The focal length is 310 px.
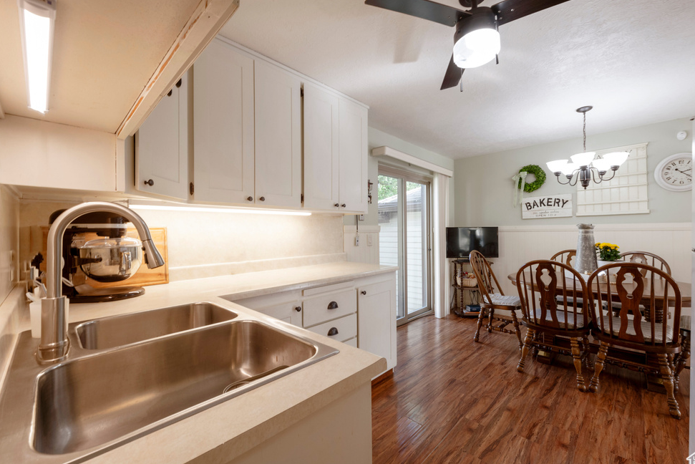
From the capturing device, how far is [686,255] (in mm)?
3157

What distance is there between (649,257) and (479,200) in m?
2.04

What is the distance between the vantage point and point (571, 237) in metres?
3.91

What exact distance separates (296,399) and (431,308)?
13.9ft

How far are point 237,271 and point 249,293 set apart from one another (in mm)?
676

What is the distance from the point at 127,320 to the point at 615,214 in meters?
4.76

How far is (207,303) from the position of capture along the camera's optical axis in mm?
1293

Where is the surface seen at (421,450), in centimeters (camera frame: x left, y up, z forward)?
(-41, -120, 166)

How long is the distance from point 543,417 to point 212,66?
294cm

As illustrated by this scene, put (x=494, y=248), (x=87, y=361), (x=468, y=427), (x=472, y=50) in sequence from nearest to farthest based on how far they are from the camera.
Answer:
(x=87, y=361), (x=472, y=50), (x=468, y=427), (x=494, y=248)

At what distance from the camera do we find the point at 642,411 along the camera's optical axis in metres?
1.96

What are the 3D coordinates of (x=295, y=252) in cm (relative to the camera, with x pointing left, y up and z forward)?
(45, -18, 263)

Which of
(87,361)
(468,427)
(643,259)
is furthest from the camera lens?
(643,259)

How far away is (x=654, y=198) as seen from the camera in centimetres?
338

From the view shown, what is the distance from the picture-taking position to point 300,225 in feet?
8.78

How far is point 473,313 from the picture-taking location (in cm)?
420

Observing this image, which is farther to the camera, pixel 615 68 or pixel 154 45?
pixel 615 68

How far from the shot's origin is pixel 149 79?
0.77 m

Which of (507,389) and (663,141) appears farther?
(663,141)

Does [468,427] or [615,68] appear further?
[615,68]

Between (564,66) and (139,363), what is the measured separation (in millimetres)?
2983

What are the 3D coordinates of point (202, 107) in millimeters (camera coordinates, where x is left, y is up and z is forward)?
(810, 697, 1727)

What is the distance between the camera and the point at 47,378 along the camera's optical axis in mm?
679
